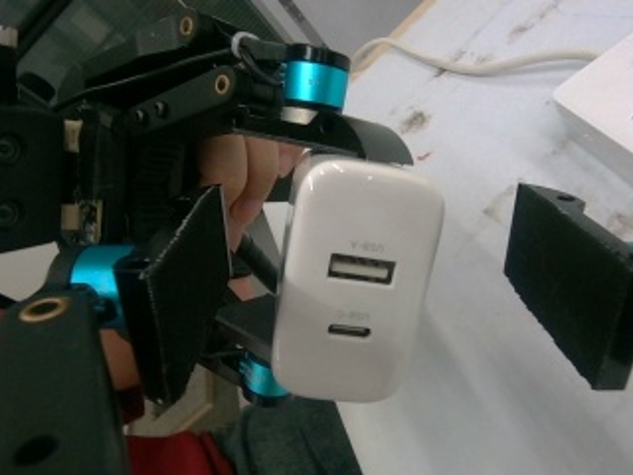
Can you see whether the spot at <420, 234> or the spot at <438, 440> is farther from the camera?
spot at <438, 440>

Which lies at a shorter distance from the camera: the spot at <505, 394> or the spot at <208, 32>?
spot at <208, 32>

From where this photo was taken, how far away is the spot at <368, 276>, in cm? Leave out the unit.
8.5

